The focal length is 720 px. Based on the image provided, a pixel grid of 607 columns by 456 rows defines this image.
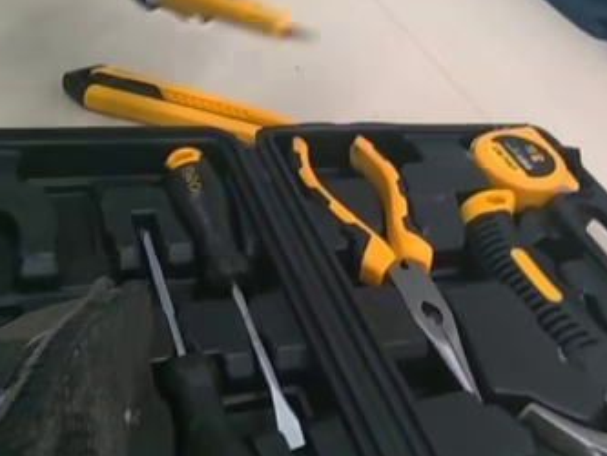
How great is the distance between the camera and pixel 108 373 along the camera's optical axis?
84 mm

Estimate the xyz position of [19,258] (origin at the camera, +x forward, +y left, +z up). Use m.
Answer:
(0.271, 0.104, -0.011)

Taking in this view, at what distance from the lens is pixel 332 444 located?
232 mm

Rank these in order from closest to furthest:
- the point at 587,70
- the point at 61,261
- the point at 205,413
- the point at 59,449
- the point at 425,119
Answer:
the point at 59,449 → the point at 205,413 → the point at 61,261 → the point at 425,119 → the point at 587,70

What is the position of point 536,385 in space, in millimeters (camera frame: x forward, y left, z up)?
(263, -87, -59)

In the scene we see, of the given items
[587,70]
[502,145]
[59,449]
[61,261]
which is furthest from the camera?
[587,70]

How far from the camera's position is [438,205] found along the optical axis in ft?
1.109

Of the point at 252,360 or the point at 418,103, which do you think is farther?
the point at 418,103

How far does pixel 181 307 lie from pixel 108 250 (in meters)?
0.041

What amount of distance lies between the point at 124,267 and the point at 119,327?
0.642ft

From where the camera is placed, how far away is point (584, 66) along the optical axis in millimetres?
585

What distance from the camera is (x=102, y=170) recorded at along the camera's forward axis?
1.059ft

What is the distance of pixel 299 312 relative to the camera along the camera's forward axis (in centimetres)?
26.9

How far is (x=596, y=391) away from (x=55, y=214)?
221 millimetres

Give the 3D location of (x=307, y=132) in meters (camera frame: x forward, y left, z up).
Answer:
(0.355, -0.002, 0.047)

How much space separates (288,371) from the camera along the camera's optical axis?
0.256 m

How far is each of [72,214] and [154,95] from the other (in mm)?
105

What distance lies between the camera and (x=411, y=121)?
44.8 centimetres

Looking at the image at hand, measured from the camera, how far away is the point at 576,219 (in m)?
0.354

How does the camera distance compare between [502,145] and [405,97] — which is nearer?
[502,145]

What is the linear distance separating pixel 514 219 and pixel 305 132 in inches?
4.49

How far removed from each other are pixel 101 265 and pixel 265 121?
0.146 m

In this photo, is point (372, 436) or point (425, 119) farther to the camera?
point (425, 119)
